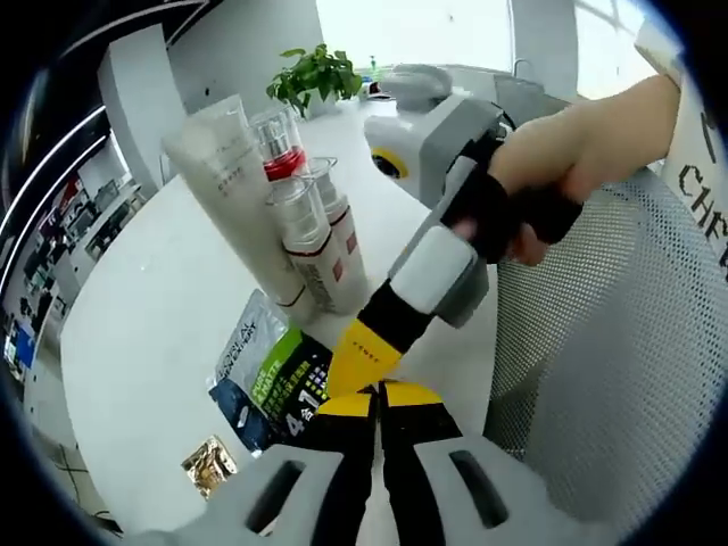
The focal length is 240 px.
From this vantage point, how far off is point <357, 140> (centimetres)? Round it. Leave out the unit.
51
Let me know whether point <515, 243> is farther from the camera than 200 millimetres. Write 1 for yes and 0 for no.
0
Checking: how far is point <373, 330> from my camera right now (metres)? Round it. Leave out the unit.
0.10
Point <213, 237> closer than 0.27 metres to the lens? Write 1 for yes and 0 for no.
0
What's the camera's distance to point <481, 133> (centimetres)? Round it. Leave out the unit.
9
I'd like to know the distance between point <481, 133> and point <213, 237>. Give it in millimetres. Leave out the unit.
396
